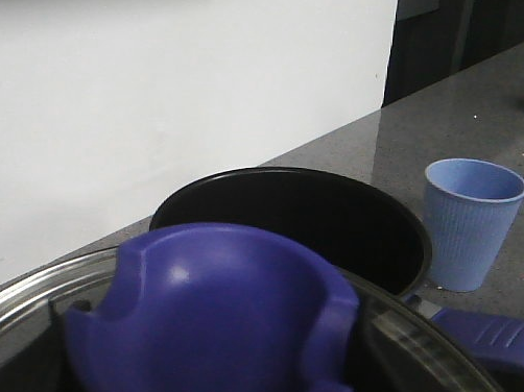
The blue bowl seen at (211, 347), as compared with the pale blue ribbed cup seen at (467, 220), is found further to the left in the image.
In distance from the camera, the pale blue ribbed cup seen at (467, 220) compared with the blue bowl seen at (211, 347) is farther.
